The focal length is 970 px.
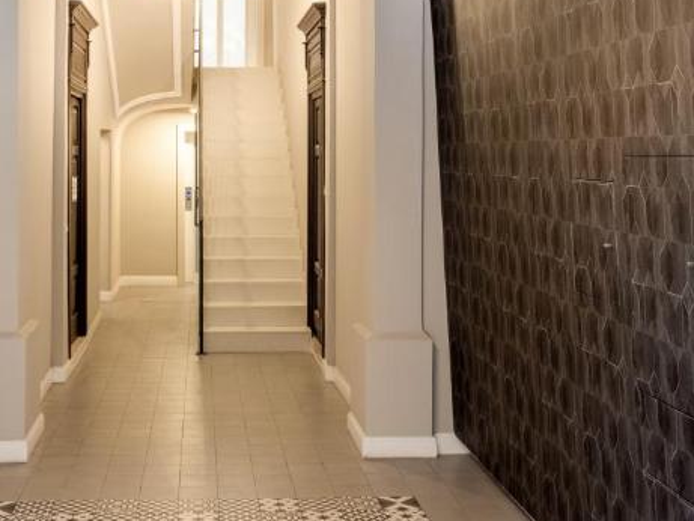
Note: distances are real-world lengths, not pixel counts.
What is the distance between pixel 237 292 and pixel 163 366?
5.20ft

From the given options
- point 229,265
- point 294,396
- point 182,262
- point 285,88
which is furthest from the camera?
point 182,262

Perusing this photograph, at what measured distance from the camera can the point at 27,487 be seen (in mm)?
5180

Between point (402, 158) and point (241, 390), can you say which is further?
point (241, 390)

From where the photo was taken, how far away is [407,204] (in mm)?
5935

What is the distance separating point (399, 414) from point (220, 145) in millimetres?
6696

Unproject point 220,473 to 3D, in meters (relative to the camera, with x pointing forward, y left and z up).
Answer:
(5.59, 0.73, -1.21)

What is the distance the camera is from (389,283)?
593 cm

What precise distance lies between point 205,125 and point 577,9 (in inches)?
331

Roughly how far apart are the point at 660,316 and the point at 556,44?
4.53 feet

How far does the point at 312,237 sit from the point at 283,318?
0.92 metres

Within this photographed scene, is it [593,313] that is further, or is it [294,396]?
[294,396]

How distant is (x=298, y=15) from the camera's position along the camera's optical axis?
10.5 metres

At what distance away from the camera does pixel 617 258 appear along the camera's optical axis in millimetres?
3829

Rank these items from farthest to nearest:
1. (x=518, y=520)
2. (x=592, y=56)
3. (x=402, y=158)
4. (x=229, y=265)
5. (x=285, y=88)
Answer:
(x=285, y=88) → (x=229, y=265) → (x=402, y=158) → (x=518, y=520) → (x=592, y=56)

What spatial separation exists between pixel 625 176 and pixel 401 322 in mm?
2462

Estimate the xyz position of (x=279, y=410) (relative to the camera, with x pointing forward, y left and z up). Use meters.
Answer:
(7.05, 0.50, -1.07)

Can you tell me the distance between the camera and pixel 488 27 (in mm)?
5060

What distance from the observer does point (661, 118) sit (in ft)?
11.3

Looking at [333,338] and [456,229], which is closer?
[456,229]

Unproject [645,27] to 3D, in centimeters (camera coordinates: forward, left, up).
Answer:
(351, -103, 82)

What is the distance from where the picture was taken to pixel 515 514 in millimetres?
5086

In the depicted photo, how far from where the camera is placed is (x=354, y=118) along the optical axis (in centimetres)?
649
